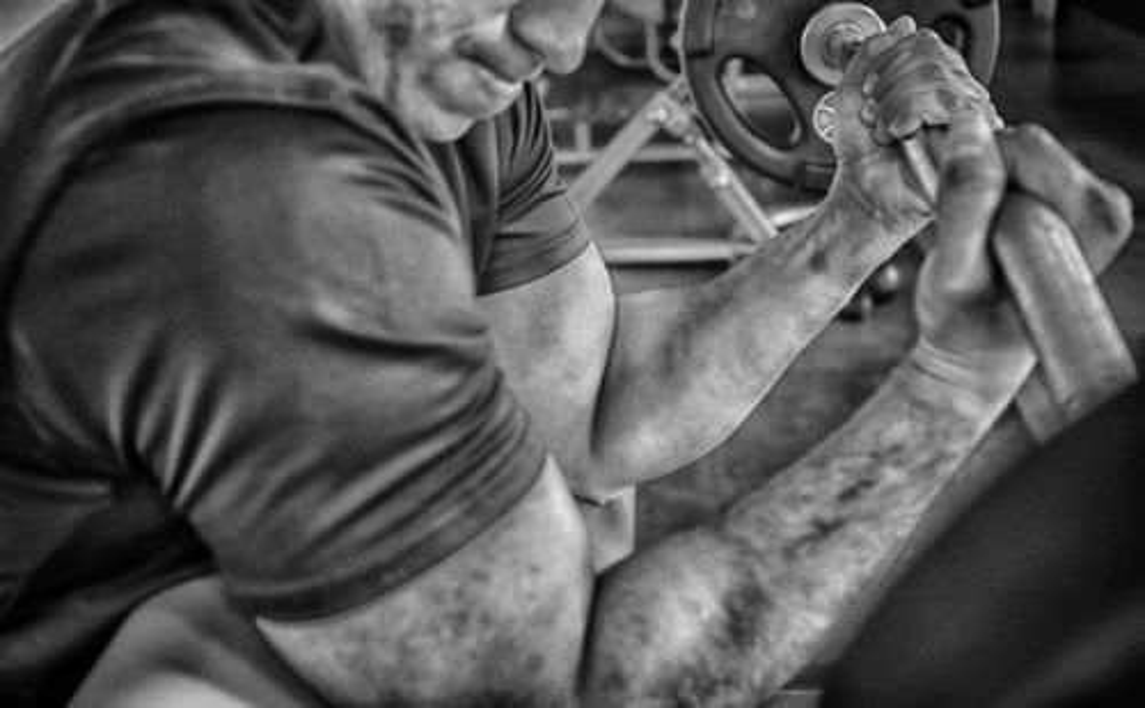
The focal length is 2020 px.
Determine the physical width of the t-shirt sleeve located at (275, 354). In cm, please. Round it. Answer: about 18cm
How far back from the lens is the t-shirt sleeve located at (275, 354) (cm)? Round it. Answer: about 86cm
